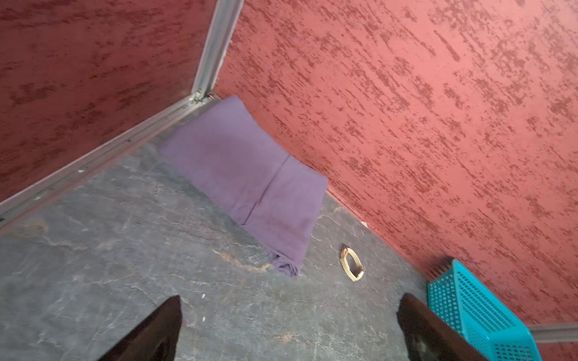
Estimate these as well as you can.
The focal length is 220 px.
Q1. Looking at this photo, is the point at x=71, y=297 or the point at x=446, y=202 farther from where the picture was taken?
(1) the point at x=446, y=202
(2) the point at x=71, y=297
A1. (1) the point at x=446, y=202

Q2. Compare the depth of the point at x=411, y=331 and the point at x=530, y=21. Which is farther?
(1) the point at x=530, y=21
(2) the point at x=411, y=331
A2. (1) the point at x=530, y=21

Q3. How much distance separates the camera from the point at x=469, y=55?
(1) 0.36 metres
(2) 0.55 metres
A3. (1) 0.36 metres

